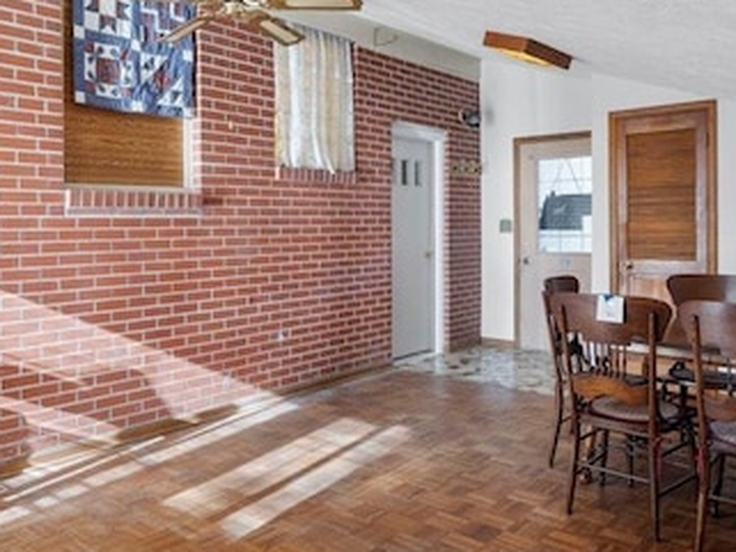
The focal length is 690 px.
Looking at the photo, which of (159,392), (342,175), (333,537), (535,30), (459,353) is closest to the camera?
(333,537)

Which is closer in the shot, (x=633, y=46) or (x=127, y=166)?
(x=633, y=46)

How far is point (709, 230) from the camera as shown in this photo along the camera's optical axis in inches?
195

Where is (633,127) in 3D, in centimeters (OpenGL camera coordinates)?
(198, 113, -521)

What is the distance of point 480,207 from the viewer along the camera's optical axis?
6.86 metres

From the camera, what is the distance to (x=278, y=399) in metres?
4.87

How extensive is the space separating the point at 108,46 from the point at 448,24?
1.95m

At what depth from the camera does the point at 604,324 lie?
2.92 m

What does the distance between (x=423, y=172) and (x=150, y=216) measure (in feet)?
9.78

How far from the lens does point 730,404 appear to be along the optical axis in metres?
2.66

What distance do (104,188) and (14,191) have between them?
19.6 inches

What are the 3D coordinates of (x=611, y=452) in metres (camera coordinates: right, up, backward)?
(1.31, -0.95, -3.93)

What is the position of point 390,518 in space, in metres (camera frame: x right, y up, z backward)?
(0.09, -1.01, -3.02)

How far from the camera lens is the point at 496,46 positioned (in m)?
3.95

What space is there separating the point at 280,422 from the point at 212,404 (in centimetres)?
47

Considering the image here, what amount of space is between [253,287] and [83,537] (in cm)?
214

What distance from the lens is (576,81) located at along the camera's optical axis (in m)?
6.19

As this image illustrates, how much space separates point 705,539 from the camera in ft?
9.31

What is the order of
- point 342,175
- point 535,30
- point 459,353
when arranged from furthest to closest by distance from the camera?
point 459,353, point 342,175, point 535,30

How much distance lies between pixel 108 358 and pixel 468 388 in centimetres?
262

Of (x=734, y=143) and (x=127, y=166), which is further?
(x=734, y=143)

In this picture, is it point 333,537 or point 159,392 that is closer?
point 333,537

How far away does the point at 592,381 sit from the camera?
3.04m
